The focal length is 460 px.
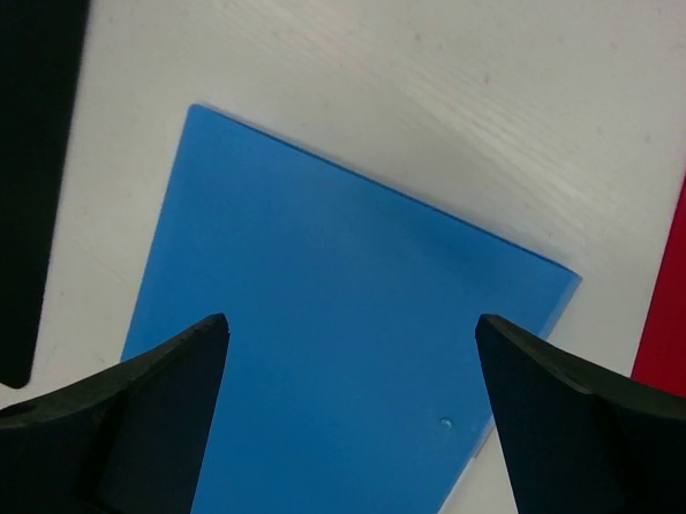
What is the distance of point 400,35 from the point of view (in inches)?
9.64

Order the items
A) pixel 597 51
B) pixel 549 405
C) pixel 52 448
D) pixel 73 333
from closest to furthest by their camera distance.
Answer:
pixel 52 448 < pixel 549 405 < pixel 597 51 < pixel 73 333

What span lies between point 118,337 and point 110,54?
0.622 feet

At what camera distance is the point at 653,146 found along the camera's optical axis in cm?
23.0

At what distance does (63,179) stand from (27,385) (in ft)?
0.559

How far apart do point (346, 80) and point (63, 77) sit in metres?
0.184

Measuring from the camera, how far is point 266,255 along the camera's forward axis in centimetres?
28.4

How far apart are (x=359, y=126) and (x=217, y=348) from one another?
0.165m

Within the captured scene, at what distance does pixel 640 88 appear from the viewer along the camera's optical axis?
22.5cm

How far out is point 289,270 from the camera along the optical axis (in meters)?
0.283

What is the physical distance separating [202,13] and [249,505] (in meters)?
0.330

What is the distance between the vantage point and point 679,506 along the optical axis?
0.195 feet

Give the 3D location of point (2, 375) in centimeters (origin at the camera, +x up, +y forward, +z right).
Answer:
(-9.2, 35.9, -26.5)

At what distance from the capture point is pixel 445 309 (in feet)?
0.867

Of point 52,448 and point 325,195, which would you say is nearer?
point 52,448

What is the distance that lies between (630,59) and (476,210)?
0.107 m

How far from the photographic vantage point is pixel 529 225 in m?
0.252

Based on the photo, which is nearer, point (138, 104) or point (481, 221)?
point (481, 221)

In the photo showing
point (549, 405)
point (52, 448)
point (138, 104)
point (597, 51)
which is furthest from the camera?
point (138, 104)

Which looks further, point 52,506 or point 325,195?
point 325,195

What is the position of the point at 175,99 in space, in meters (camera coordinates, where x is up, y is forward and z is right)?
(0.097, 0.281, -0.103)

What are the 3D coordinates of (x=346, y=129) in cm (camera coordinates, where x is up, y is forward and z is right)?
(7.4, 26.2, 0.2)

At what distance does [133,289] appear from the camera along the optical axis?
0.317 meters
